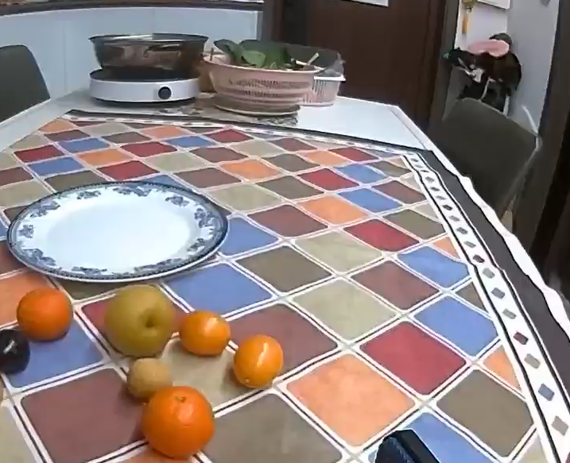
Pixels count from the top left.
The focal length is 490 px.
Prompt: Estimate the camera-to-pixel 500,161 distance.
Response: Approximately 0.821 metres

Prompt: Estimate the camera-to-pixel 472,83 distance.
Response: Approximately 2.131 metres

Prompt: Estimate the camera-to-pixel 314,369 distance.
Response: Approximately 0.331 metres

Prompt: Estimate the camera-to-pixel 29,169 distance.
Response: Approximately 0.606 metres

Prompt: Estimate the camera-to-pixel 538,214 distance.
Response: Approximately 1.950 metres

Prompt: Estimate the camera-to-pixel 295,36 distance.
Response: Approximately 2.450 metres

